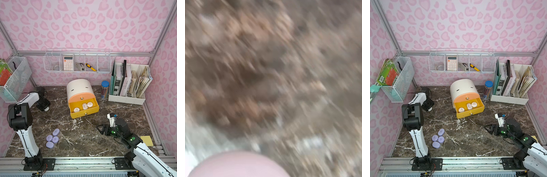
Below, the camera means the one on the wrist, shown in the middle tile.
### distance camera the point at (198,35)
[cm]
Approximately 10.0cm.

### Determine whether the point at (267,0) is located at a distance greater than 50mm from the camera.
yep

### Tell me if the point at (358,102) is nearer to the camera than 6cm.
nope

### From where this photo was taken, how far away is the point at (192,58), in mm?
104mm, roughly.

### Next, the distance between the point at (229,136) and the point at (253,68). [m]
About 0.038m, straight-line.

